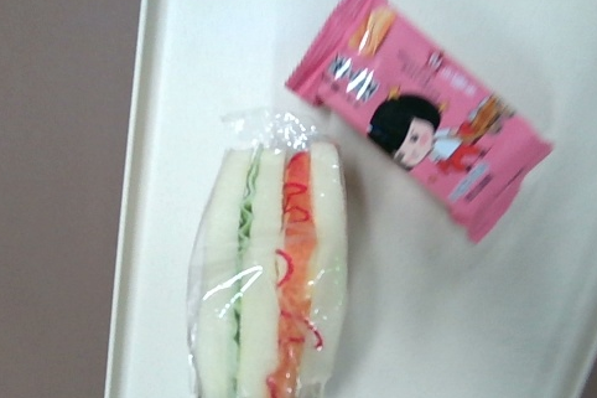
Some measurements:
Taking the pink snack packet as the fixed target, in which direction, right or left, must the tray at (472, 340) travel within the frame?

left

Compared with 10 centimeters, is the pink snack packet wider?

no

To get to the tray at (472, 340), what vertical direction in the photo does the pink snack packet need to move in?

down

